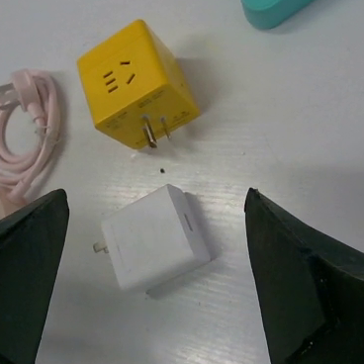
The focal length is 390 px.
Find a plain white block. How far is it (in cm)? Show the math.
Position in the image: (155, 235)
Edge pixels: (109, 258), (197, 219)
Size in the image = √((197 − 109)² + (258 − 219)²) = 96 px
True size ≈ 6.4 cm
Depth = focal length × true size / size in the image = 390 × 6.4 / 96 = 26.0 cm
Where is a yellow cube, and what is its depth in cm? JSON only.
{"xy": [136, 86], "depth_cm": 24.9}
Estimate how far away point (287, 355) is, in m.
0.10
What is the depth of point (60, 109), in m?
0.35
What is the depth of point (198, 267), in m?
0.26
